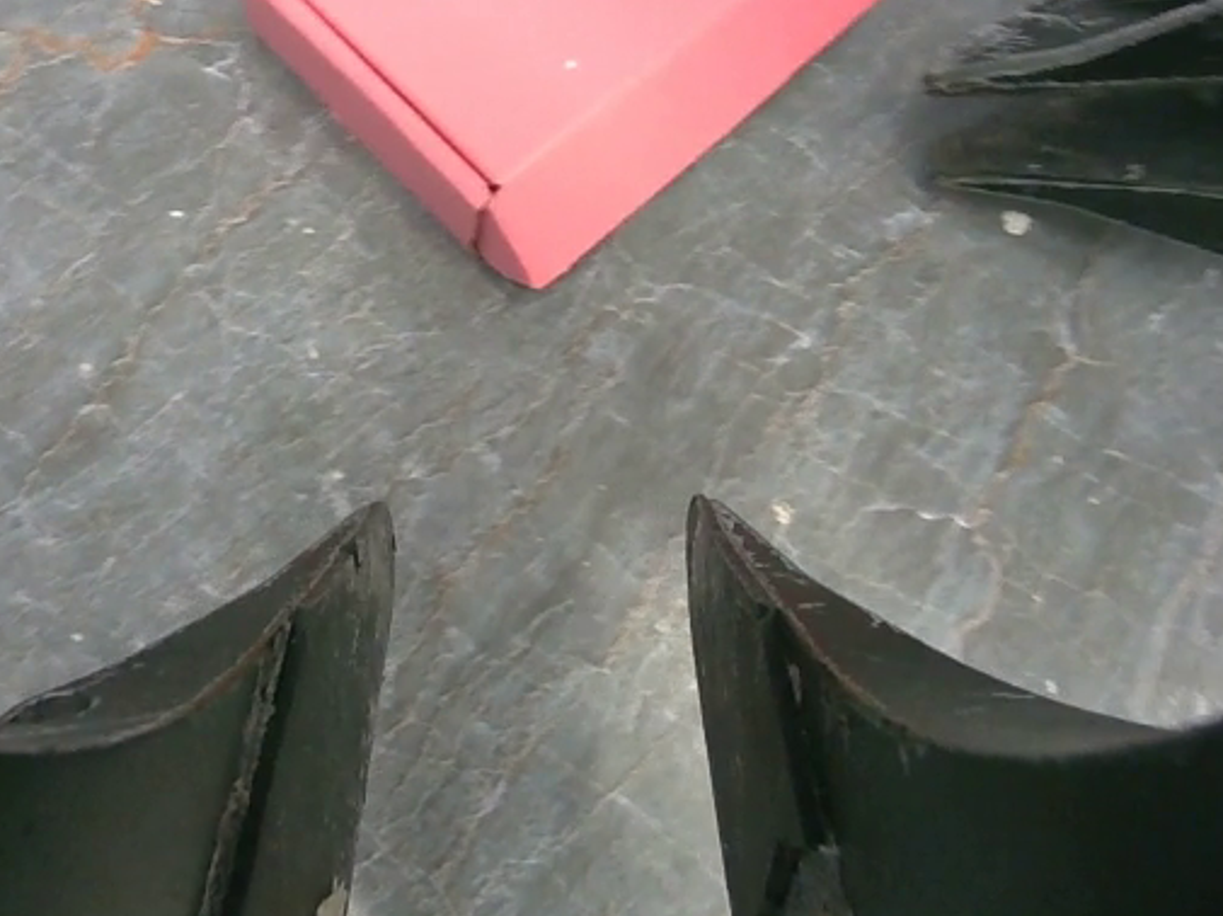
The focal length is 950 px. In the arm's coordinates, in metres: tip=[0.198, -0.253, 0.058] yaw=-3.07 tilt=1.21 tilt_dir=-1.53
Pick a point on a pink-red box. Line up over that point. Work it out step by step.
Pink-red box: pixel (541, 10)
Going straight down, the gripper lands at: (517, 581)
Error right in the image ~ 0.001 m
Error up in the image ~ 0.116 m
Image right, in the arm's axes = (cos(yaw), sin(yaw)) = (cos(-3.07), sin(-3.07)) = (-0.997, -0.072)
Image up, in the arm's axes = (-sin(yaw), cos(yaw)) = (0.072, -0.997)
Move = error right * image right + error up * image up = 0.001 * (-0.997, -0.072) + 0.116 * (0.072, -0.997) = (0.007, -0.116) m
Target = tip + move = (0.198, -0.253) + (0.007, -0.116) = (0.205, -0.369) m
Length of the move = sqrt(0.007**2 + (-0.116)**2) = 0.116 m
Lined up to begin with (within 0.02 m)? 0.116 >= 0.02, so no
